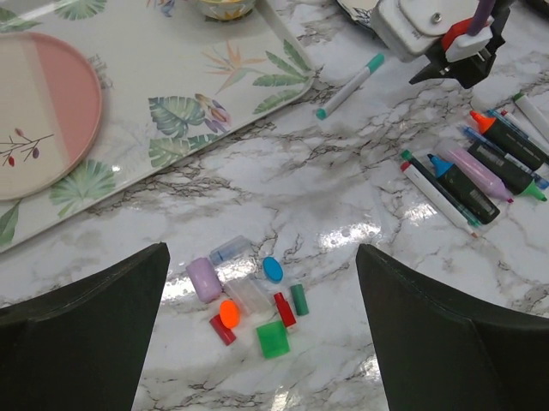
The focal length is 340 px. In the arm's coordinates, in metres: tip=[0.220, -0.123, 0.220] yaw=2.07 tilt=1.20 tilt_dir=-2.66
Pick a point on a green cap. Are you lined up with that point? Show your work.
Green cap: at (271, 334)
Spot straight below the gripper: (264, 291)
Error right in the picture ≈ 0.007 m
Error up in the picture ≈ -0.041 m
Picture right, in the arm's axes = (cos(yaw), sin(yaw)) = (cos(2.07), sin(2.07)) = (-0.479, 0.878)
Picture up, in the arm's axes = (-sin(yaw), cos(yaw)) = (-0.878, -0.479)
Move = error right × picture right + error up × picture up = 0.007 × (-0.479, 0.878) + (-0.041) × (-0.878, -0.479) = (0.033, 0.026) m
Target = tip + move = (0.220, -0.123) + (0.033, 0.026) = (0.253, -0.097) m
Distance to move = √(0.033² + 0.026²) = 0.042 m
Lined up (within 0.02 m)? 0.042 ≥ 0.02, so no
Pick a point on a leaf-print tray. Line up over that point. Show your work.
Leaf-print tray: at (187, 77)
Spot straight below the gripper: (264, 291)
Error right in the picture ≈ -0.097 m
Error up in the picture ≈ 0.253 m
Picture right, in the arm's axes = (cos(yaw), sin(yaw)) = (cos(2.07), sin(2.07)) = (-0.479, 0.878)
Picture up, in the arm's axes = (-sin(yaw), cos(yaw)) = (-0.878, -0.479)
Move = error right × picture right + error up × picture up = -0.097 × (-0.479, 0.878) + 0.253 × (-0.878, -0.479) = (-0.176, -0.206) m
Target = tip + move = (0.220, -0.123) + (-0.176, -0.206) = (0.044, -0.329) m
Distance to move = √((-0.176)² + (-0.206)²) = 0.271 m
Lined up before moving (within 0.02 m)? 0.271 ≥ 0.02, so no
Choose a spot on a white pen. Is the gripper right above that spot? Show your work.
White pen: at (376, 62)
Spot straight below the gripper: (264, 291)
Error right in the picture ≈ 0.138 m
Error up in the picture ≈ 0.280 m
Picture right, in the arm's axes = (cos(yaw), sin(yaw)) = (cos(2.07), sin(2.07)) = (-0.479, 0.878)
Picture up, in the arm's axes = (-sin(yaw), cos(yaw)) = (-0.878, -0.479)
Move = error right × picture right + error up × picture up = 0.138 × (-0.479, 0.878) + 0.280 × (-0.878, -0.479) = (-0.312, -0.013) m
Target = tip + move = (0.220, -0.123) + (-0.312, -0.013) = (-0.092, -0.136) m
Distance to move = √((-0.312)² + (-0.013)²) = 0.312 m
Lined up (within 0.02 m)? 0.312 ≥ 0.02, so no
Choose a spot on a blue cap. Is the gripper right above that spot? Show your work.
Blue cap: at (443, 166)
Spot straight below the gripper: (264, 291)
Error right in the picture ≈ 0.199 m
Error up in the picture ≈ 0.135 m
Picture right, in the arm's axes = (cos(yaw), sin(yaw)) = (cos(2.07), sin(2.07)) = (-0.479, 0.878)
Picture up, in the arm's axes = (-sin(yaw), cos(yaw)) = (-0.878, -0.479)
Move = error right × picture right + error up × picture up = 0.199 × (-0.479, 0.878) + 0.135 × (-0.878, -0.479) = (-0.214, 0.110) m
Target = tip + move = (0.220, -0.123) + (-0.214, 0.110) = (0.006, -0.013) m
Distance to move = √((-0.214)² + 0.110²) = 0.241 m
Lined up (within 0.02 m)? 0.241 ≥ 0.02, so no
